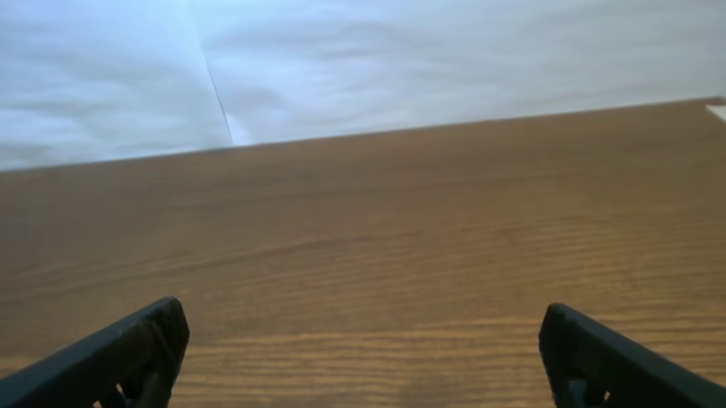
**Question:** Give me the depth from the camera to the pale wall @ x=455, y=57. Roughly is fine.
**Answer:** I'd say 54 cm.

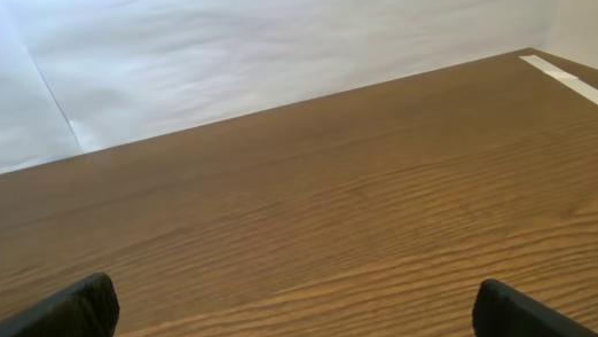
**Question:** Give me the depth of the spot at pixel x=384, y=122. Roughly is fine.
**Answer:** I'd say 52 cm.

